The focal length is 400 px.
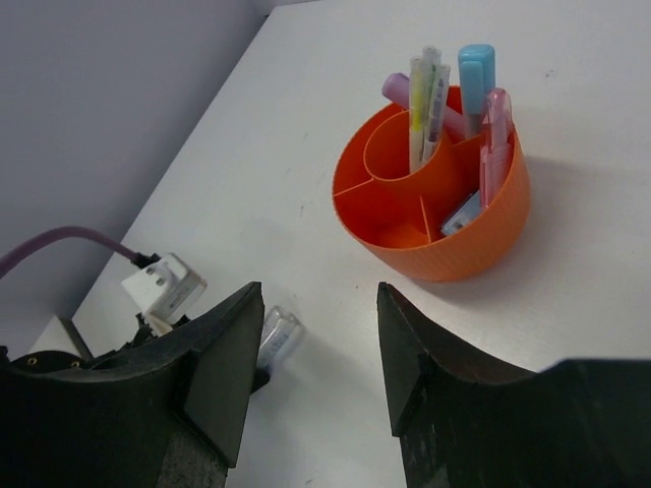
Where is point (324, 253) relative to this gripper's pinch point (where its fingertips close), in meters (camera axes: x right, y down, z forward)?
(-0.005, -0.005, 0.290)

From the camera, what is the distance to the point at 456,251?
279 millimetres

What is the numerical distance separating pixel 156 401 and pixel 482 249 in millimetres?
262

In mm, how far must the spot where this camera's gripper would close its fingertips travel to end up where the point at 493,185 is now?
174

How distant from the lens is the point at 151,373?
6.6 cm

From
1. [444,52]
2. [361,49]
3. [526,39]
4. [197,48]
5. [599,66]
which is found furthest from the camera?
[197,48]

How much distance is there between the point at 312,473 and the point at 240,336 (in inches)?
11.23

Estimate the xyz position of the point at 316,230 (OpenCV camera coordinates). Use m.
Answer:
(-0.020, -0.013, 0.462)

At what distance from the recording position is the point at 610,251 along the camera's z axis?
292mm

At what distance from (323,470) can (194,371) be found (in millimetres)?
310

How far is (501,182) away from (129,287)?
0.921ft

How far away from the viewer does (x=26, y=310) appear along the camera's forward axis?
67.4cm

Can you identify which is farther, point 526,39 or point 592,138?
point 526,39

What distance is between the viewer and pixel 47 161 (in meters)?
0.636

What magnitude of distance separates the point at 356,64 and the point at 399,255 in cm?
37.2

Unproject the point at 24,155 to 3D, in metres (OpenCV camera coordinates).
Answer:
(-0.482, -0.134, 0.614)

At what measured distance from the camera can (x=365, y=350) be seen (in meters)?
0.364

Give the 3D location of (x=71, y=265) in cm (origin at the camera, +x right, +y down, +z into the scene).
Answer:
(-46.8, 4.4, 70.3)

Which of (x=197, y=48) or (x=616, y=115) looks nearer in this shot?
(x=616, y=115)

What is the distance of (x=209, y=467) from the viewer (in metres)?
0.089

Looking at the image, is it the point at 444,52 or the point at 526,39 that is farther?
the point at 444,52

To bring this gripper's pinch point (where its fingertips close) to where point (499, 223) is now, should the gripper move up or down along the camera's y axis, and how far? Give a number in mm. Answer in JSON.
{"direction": "up", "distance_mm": 32}

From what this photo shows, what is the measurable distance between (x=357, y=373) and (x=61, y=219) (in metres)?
0.599

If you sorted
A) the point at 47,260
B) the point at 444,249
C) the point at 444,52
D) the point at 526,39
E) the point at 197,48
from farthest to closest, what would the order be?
the point at 197,48, the point at 47,260, the point at 444,52, the point at 526,39, the point at 444,249

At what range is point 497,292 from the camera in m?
0.323

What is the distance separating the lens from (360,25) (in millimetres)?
593

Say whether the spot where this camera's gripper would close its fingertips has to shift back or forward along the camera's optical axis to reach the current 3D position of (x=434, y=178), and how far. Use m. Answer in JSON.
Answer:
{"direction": "forward", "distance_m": 0.130}
